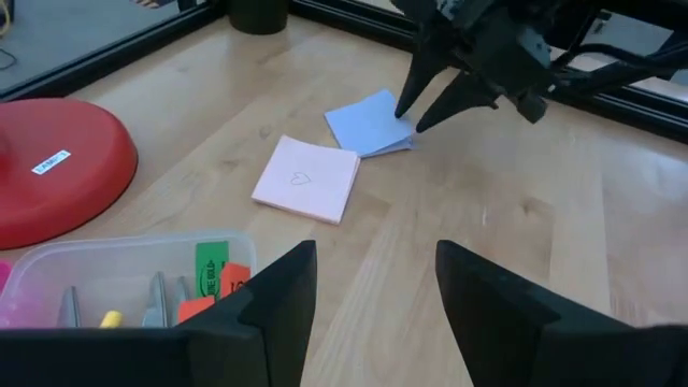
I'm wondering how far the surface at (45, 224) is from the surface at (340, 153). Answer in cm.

22.9 centimetres.

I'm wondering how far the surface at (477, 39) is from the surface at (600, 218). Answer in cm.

21.0 centimetres.

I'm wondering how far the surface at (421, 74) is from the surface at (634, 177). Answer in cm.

26.9 centimetres.

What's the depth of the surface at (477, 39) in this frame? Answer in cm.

25.9 centimetres.

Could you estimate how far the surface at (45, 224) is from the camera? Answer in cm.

24.1 centimetres.

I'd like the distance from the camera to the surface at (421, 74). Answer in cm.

31.0 centimetres.

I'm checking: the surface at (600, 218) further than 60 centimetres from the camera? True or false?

False.

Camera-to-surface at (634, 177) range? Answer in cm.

37.4 centimetres.

